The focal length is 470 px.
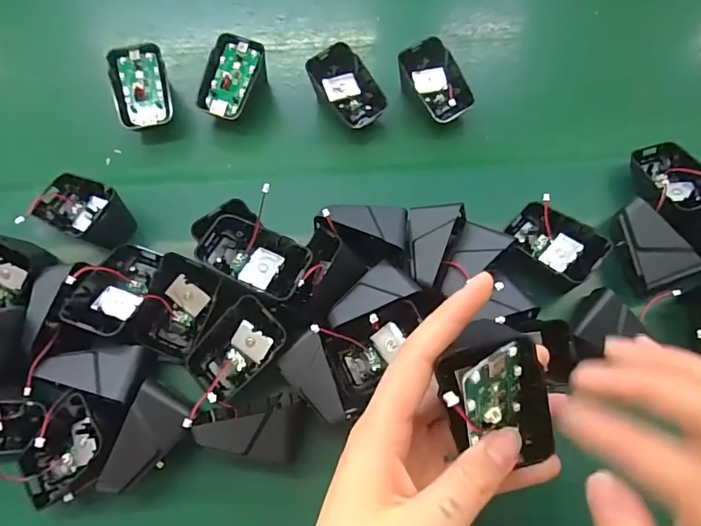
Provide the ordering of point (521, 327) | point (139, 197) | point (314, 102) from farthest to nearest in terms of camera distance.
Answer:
point (314, 102) → point (139, 197) → point (521, 327)

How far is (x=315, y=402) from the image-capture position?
0.990ft

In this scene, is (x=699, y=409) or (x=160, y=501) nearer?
(x=699, y=409)

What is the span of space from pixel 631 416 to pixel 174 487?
280 mm

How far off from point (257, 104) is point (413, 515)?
370mm

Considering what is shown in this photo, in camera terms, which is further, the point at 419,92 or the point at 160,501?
the point at 419,92

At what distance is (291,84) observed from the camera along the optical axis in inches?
17.27

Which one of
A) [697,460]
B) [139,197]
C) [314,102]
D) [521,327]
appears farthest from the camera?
[314,102]

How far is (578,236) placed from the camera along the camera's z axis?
0.34 m

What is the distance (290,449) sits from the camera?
0.30 meters

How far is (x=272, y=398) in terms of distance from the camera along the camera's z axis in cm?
33.3

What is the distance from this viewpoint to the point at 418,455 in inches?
8.61

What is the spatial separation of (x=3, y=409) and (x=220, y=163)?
0.759ft

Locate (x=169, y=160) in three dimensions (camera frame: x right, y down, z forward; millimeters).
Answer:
(-149, -85, 403)

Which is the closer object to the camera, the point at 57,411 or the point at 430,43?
the point at 57,411

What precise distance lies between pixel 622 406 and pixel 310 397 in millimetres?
186

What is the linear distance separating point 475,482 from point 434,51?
0.34m

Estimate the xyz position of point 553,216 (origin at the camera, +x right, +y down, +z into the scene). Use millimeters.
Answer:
(152, -35, 344)

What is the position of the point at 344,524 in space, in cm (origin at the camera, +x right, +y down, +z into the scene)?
(-0.2, 10.4, 18.7)

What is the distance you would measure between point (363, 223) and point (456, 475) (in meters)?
0.18

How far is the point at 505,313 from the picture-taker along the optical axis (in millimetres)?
307

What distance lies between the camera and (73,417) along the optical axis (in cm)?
31.6

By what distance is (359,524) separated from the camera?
0.18 m
